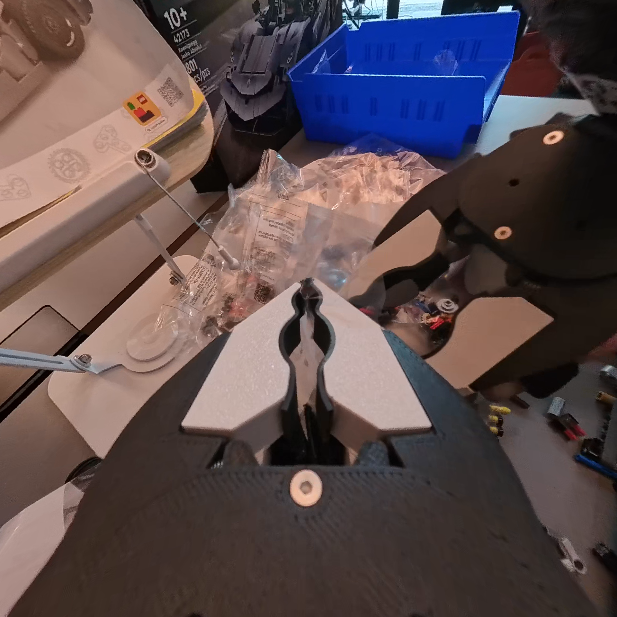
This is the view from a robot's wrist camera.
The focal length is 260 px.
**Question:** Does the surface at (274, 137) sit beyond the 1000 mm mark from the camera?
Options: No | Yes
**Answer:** No

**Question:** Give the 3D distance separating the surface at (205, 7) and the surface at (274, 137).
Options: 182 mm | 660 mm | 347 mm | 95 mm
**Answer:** 182 mm

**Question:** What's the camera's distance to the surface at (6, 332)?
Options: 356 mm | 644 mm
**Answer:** 356 mm

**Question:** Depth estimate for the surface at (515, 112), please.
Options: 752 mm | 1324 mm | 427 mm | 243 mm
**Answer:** 427 mm

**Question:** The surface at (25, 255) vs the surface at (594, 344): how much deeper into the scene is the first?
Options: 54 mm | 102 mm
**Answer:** 54 mm

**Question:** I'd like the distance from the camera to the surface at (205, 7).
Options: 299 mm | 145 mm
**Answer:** 299 mm

